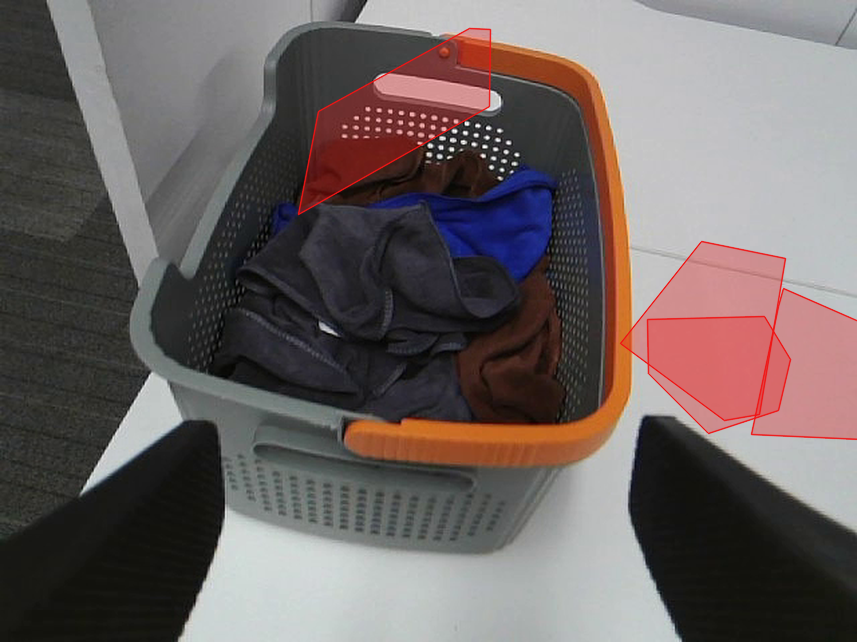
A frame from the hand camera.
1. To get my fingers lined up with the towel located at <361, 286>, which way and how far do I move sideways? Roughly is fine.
44 mm to the left
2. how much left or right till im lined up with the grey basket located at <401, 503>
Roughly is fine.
11 mm to the left
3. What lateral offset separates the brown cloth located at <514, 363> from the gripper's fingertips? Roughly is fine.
65 mm to the right
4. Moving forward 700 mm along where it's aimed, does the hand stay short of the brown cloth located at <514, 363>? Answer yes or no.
no
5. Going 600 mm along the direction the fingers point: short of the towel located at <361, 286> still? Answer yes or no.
no
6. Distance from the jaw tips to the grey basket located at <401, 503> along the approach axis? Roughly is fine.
221 mm
